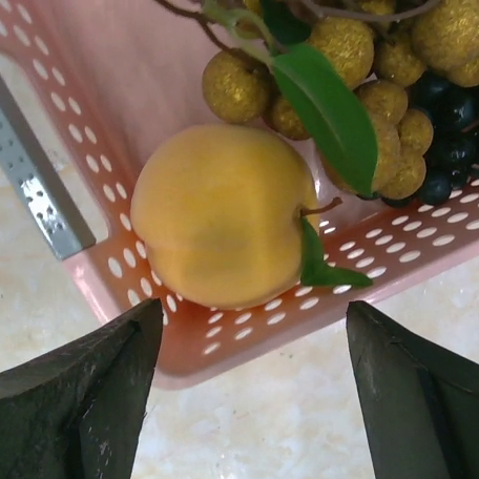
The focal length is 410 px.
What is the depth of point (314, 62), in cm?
11.5
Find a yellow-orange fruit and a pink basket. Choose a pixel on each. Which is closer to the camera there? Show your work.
Yellow-orange fruit: pixel (219, 215), depth ~ 15.1 cm
Pink basket: pixel (86, 84), depth ~ 21.3 cm
Depths: 15.1 < 21.3
Closer to the camera: yellow-orange fruit
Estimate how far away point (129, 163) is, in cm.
22.0
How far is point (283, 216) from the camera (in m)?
0.158
